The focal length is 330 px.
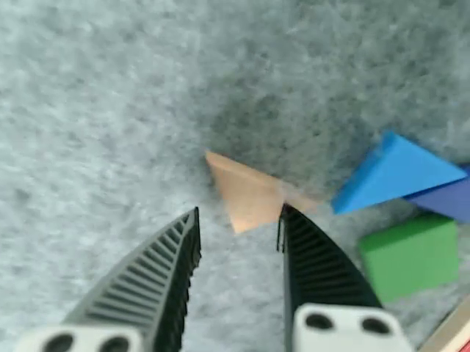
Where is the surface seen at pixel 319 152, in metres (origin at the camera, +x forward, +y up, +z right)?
(0.117, 0.007, 0.032)

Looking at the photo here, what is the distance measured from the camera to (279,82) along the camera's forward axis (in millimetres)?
104

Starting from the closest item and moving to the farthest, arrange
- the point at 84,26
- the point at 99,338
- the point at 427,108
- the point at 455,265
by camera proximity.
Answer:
the point at 99,338 < the point at 84,26 < the point at 427,108 < the point at 455,265

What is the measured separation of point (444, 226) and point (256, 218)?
7.0 centimetres

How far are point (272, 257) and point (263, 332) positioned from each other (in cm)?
5.1

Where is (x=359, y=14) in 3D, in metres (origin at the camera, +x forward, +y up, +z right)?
(0.097, 0.045, 0.038)

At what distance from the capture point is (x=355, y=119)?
0.11 meters

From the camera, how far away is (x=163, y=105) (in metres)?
0.10

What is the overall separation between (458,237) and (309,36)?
0.11 meters

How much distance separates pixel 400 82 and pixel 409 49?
10mm

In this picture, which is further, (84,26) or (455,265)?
(455,265)

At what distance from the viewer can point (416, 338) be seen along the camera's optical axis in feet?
0.57

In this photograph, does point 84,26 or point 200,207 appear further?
point 200,207

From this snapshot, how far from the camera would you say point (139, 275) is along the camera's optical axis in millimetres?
91

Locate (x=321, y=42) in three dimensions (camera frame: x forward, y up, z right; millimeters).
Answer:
(100, 39, 28)

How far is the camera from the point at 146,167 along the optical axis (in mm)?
116

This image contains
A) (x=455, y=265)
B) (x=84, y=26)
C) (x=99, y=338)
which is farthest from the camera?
(x=455, y=265)

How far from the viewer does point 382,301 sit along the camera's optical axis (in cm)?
14.5

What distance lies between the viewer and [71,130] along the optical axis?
0.348 feet

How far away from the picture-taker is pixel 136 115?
106 mm

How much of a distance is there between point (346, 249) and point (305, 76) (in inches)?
3.01

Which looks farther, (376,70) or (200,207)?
(200,207)

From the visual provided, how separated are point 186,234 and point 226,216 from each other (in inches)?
0.95
